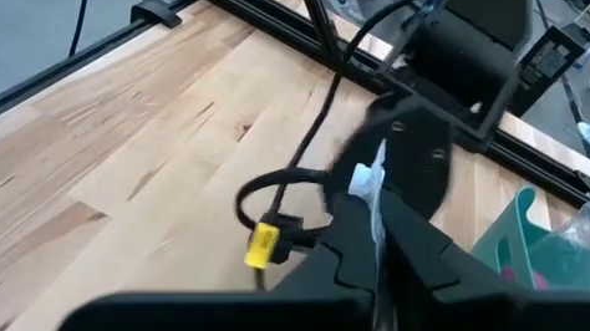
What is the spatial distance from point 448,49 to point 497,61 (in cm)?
3.3

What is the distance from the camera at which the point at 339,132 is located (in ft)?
1.77

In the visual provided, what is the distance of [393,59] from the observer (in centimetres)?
26.2

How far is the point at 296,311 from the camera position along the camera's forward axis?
0.04 m

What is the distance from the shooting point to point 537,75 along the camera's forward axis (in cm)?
221.1

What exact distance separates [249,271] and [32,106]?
0.26m

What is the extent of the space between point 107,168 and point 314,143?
0.765 feet

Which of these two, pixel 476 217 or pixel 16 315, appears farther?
pixel 476 217

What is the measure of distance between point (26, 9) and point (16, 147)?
154.8 centimetres

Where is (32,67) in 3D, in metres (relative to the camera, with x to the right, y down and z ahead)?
(-0.868, -0.328, 1.401)

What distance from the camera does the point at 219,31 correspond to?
23.38 inches

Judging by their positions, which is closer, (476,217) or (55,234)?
(55,234)

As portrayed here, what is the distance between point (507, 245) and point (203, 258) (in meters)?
0.28

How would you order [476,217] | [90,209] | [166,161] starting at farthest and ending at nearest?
1. [476,217]
2. [166,161]
3. [90,209]

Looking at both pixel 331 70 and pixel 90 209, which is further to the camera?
pixel 331 70

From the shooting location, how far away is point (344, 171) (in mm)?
218

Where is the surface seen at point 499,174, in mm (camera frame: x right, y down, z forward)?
(321, 15, 605)

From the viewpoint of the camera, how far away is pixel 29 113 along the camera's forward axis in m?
0.40

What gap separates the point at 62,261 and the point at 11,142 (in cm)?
12.7

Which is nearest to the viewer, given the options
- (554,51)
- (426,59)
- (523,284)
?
(426,59)

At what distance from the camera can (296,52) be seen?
2.068 ft

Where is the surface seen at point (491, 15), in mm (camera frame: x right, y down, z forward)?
(133, -102, 257)

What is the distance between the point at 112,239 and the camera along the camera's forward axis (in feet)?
1.13
